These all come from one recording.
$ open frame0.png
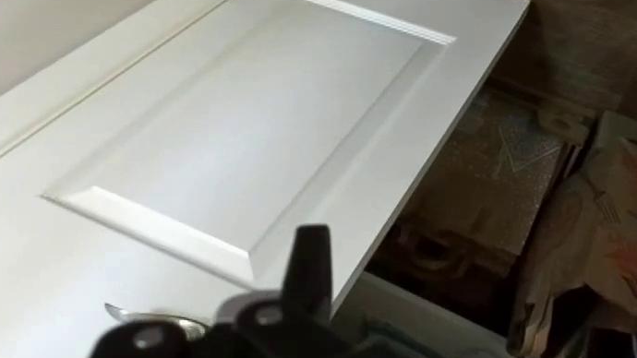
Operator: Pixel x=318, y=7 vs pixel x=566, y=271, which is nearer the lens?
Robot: Pixel x=566, y=271
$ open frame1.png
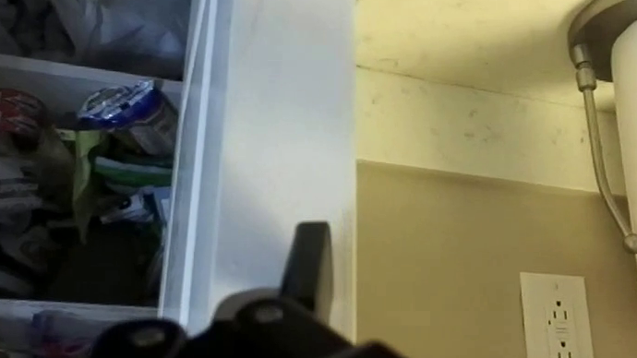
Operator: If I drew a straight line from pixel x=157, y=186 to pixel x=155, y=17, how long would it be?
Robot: 31.1 centimeters
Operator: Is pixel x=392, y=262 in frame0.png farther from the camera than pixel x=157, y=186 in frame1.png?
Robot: Yes
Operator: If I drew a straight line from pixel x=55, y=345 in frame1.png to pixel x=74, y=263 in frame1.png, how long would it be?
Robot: 21.6 centimeters
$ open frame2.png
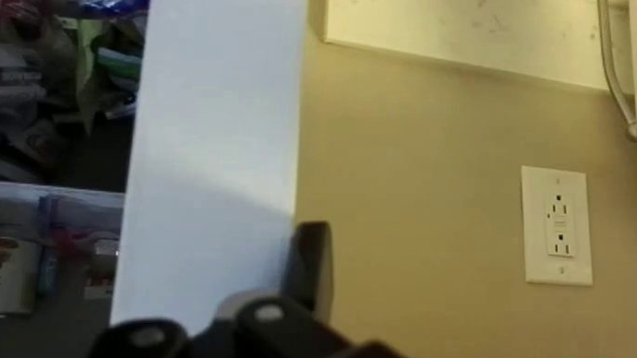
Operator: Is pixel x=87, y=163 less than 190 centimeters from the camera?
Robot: Yes
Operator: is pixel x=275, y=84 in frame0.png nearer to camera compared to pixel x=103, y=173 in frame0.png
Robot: No
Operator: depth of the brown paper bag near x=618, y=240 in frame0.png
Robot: 105.7 centimeters
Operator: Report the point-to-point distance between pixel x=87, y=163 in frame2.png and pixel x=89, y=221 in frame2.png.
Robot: 28.8 centimeters
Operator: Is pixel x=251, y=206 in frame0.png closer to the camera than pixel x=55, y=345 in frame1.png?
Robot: Yes
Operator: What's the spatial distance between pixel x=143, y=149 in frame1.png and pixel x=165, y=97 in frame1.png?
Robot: 10.1 centimeters
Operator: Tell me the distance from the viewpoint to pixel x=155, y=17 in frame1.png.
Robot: 122.5 centimeters
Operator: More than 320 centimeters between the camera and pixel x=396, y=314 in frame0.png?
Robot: No
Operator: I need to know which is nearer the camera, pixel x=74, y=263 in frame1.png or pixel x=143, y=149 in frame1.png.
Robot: Pixel x=143, y=149 in frame1.png
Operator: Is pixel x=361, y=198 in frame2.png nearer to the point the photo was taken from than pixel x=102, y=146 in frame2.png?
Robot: Yes
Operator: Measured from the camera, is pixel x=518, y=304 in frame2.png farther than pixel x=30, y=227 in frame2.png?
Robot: No
